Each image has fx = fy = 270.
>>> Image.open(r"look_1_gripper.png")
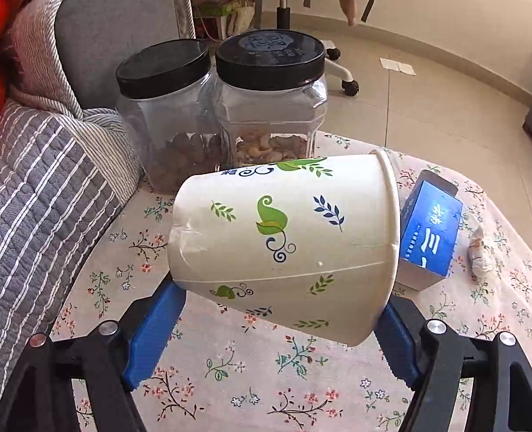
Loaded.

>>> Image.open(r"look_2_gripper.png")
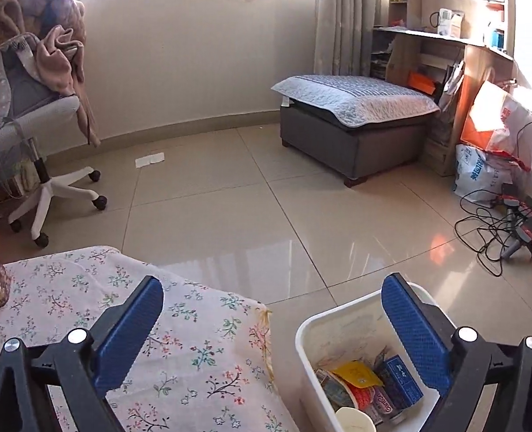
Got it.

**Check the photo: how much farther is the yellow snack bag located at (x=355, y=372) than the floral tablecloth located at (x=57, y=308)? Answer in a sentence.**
The yellow snack bag located at (x=355, y=372) sits 6.7 centimeters further back.

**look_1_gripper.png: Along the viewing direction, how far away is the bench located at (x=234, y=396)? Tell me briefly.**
Maybe 19.0 centimeters.

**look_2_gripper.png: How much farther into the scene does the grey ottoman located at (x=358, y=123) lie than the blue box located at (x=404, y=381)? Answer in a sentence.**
My estimate is 50.5 centimeters.

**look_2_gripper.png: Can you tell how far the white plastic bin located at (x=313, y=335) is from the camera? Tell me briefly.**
35.5 centimeters or so.

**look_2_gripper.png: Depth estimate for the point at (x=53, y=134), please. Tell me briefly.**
Roughly 135.7 centimeters from the viewpoint.

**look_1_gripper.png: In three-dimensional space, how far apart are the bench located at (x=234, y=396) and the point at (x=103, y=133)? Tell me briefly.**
Straight line: 27.6 centimeters.

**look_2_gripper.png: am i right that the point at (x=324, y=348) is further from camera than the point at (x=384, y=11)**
no

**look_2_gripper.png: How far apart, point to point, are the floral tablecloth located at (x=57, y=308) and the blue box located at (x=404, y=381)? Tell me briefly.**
About 61.1 centimeters.

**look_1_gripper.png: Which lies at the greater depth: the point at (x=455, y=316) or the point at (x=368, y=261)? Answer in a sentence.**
I'd go with the point at (x=455, y=316).

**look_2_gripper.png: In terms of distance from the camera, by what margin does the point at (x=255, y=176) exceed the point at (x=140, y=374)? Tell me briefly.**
Roughly 91.9 centimeters farther from the camera.

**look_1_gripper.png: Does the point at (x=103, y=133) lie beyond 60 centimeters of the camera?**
no

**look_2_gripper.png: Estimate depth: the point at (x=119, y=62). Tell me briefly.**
Close to 127.1 centimeters.

